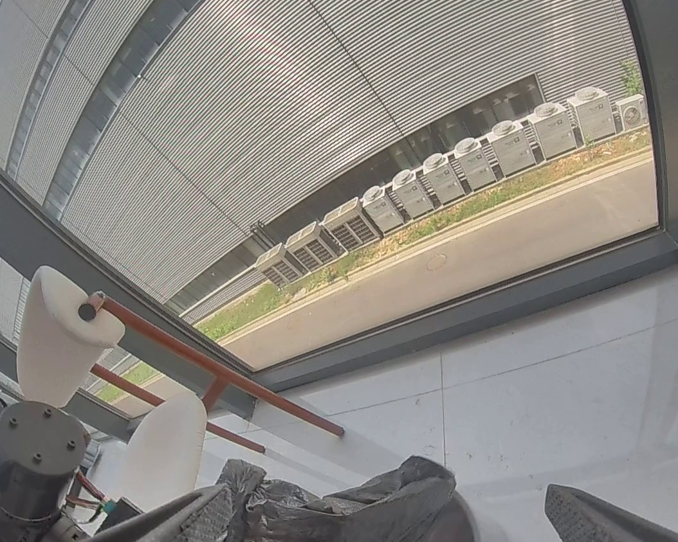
[request] Camera-to-point at (x=330, y=449) range?
[reply] 84.9 centimetres
[request] Report the point-to-point distance between the point at (x=213, y=247) and the point at (x=294, y=191).
[reply] 29.8 centimetres
[request] Would you say the point at (x=199, y=386) sits under 50 centimetres away from the camera? Answer yes or no.
[reply] no
